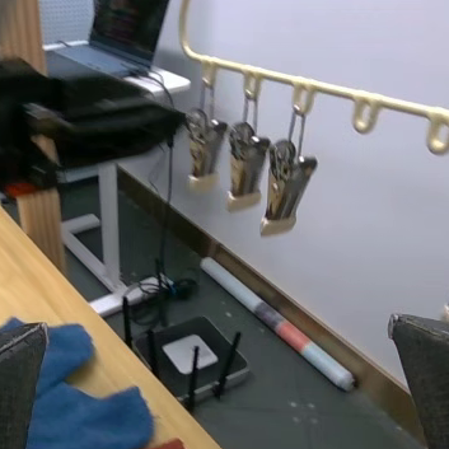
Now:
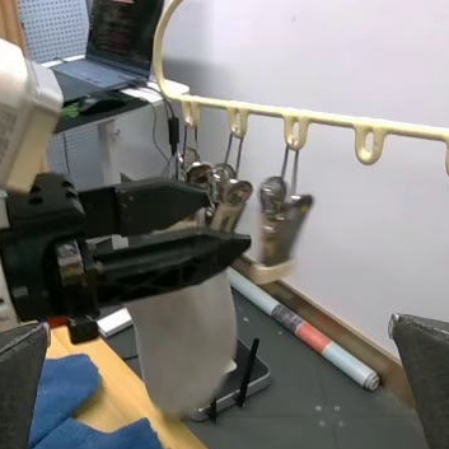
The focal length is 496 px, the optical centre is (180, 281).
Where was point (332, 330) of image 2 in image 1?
[312, 330]
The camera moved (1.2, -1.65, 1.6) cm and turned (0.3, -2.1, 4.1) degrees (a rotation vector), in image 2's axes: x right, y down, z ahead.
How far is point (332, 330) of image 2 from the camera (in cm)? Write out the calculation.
In image 1: (312, 330)
Lens distortion: small
Corrected for the turn = (312, 330) rotated by (-0.3, 2.1, -4.1) degrees = (335, 323)
Parallax in y = 323 - 330 = -7 px, too small to triangulate
Depth ≈ 128.5 cm
